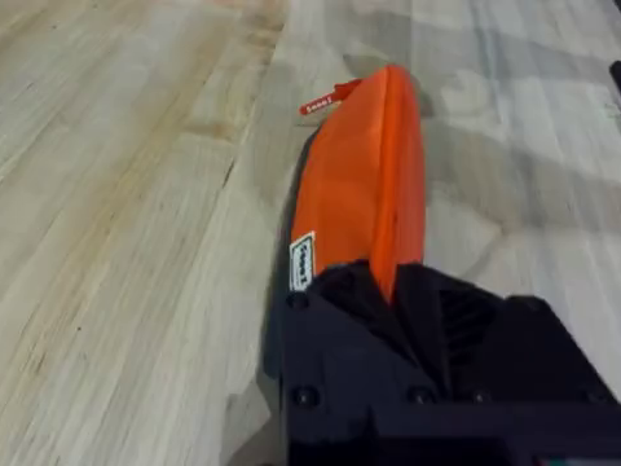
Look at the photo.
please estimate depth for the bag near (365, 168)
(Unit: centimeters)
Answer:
22.9 centimeters
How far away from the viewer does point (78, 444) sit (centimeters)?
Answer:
21.0 centimeters
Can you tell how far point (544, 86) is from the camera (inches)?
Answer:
20.8 inches
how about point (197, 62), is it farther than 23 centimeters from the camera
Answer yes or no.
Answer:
yes
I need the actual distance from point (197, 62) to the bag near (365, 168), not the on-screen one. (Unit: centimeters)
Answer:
25.9 centimeters
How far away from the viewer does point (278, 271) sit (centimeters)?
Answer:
29.7 centimeters
